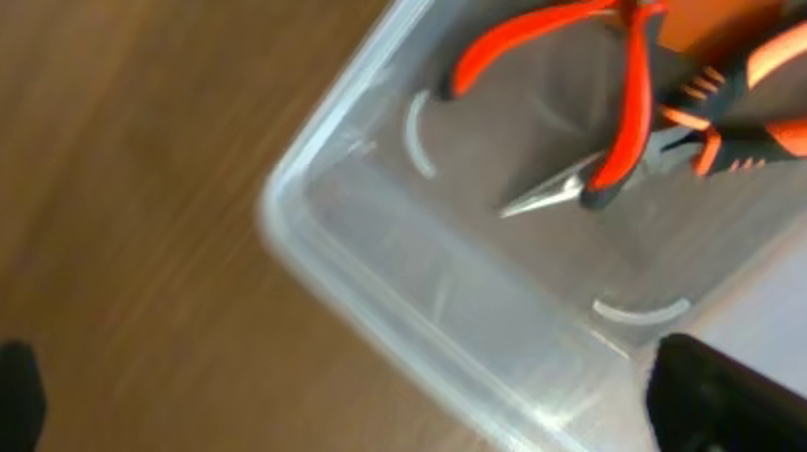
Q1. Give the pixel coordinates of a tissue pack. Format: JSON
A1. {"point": null}

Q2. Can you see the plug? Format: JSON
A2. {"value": false}

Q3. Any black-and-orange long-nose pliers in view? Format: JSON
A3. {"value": true}

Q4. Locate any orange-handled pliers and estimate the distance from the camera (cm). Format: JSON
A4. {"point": [639, 87], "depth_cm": 25.5}

